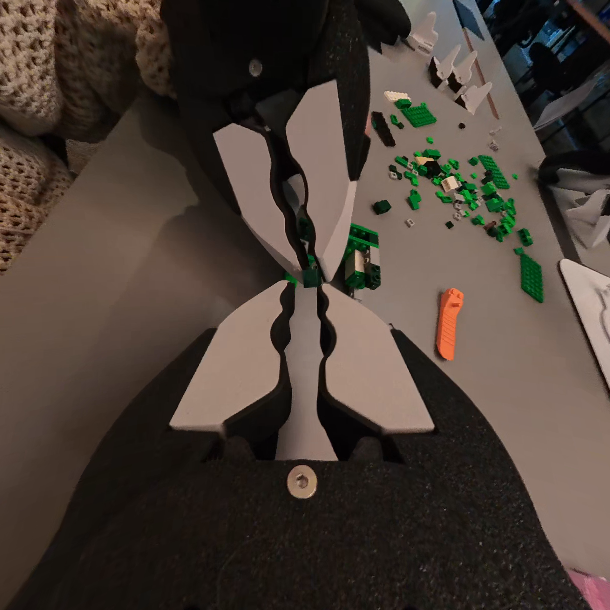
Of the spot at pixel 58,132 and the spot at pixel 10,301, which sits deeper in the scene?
spot at pixel 58,132
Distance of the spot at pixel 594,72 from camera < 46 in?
no
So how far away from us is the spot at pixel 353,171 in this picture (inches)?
4.8
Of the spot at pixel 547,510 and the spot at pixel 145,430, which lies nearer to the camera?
spot at pixel 145,430
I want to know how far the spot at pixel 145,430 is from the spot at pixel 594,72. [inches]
156.1
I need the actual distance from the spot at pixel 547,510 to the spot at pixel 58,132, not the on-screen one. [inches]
20.9
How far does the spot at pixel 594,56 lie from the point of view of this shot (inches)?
85.9
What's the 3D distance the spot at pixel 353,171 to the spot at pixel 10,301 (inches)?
7.1
